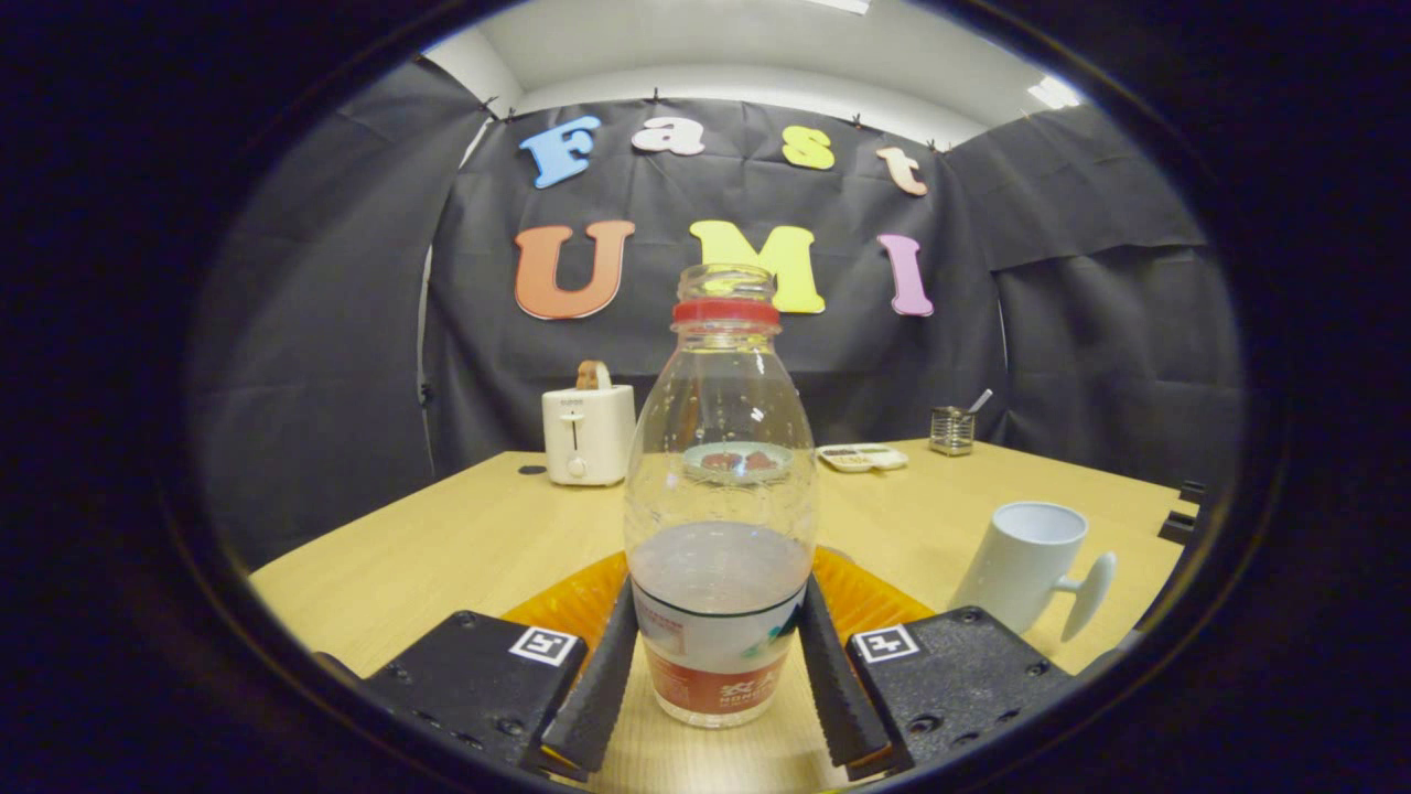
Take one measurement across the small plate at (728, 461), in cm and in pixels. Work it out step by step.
Physical size ≈ 2.9 cm
Edges: (685, 462), (792, 462)
Size in pixels = 792 - 685 = 107 px
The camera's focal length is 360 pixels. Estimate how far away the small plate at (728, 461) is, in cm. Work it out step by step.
Depth = focal length · physical size / size in pixels = 360 · 2.9 / 107 = 9.8 cm
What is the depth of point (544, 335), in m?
0.751
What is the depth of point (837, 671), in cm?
6.1
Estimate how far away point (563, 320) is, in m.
0.759
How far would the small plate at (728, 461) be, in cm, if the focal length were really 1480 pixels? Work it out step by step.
Depth = focal length · physical size / size in pixels = 1480 · 2.9 / 107 = 40.1 cm
